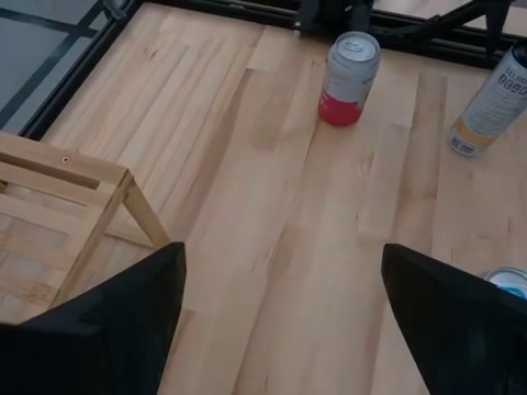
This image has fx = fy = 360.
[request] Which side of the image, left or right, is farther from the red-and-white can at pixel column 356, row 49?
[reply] Left
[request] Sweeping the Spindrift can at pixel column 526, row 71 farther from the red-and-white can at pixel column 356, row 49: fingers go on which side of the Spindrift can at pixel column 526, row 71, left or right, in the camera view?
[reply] Left
